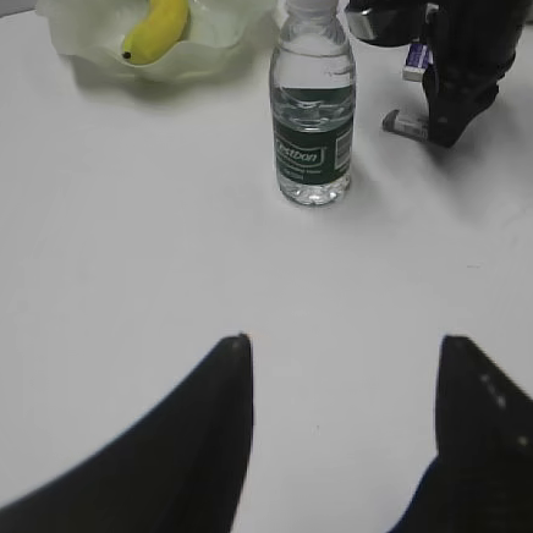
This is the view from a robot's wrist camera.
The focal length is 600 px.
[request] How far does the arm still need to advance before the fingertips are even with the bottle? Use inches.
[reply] 10.4
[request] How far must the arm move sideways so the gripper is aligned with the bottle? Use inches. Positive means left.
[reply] 0.6
